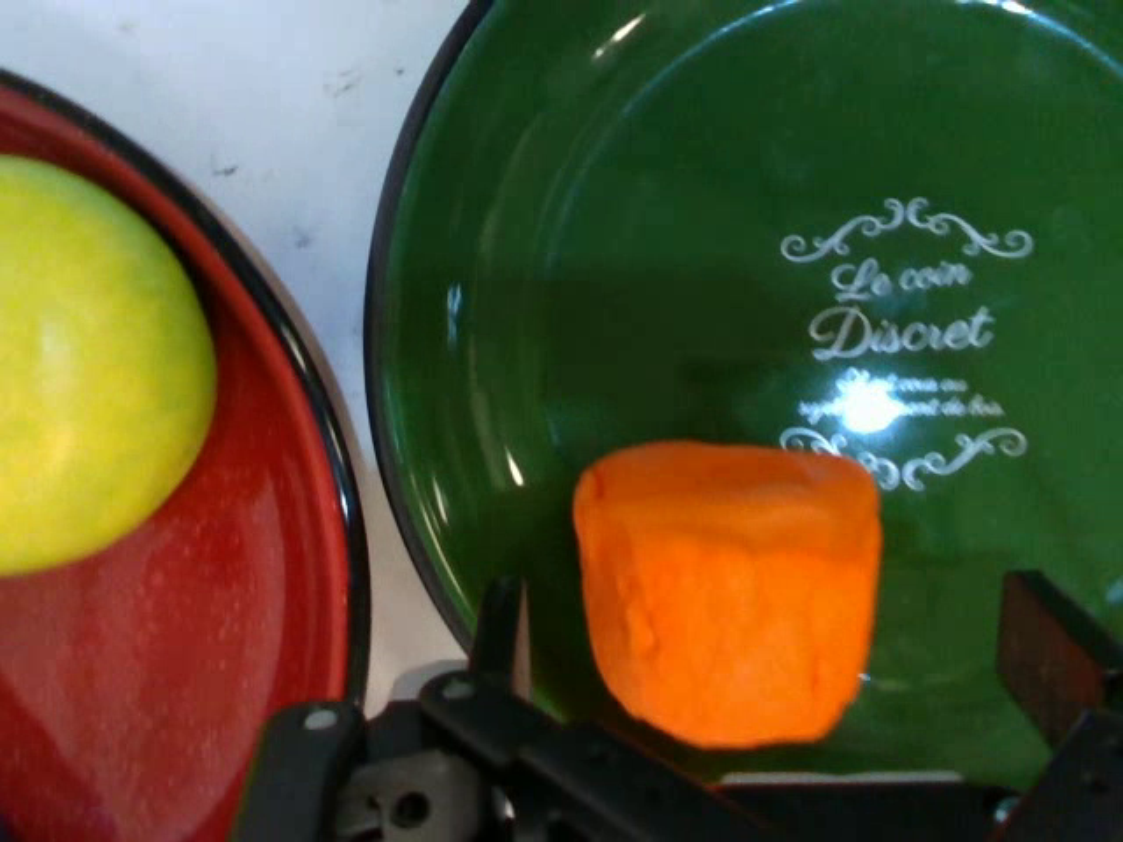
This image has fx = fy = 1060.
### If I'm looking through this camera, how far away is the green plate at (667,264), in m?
Looks like 0.246 m.

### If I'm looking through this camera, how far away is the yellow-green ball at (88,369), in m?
Looks like 0.197 m.

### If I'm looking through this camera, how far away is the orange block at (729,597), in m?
Looks like 0.191 m.

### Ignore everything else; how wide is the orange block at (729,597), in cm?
5.6 cm, roughly.

